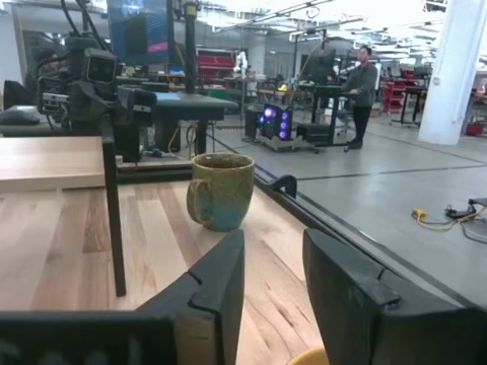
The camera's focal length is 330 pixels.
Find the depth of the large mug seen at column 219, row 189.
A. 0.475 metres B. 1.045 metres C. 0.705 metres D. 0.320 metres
A

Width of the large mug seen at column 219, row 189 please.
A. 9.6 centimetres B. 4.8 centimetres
A

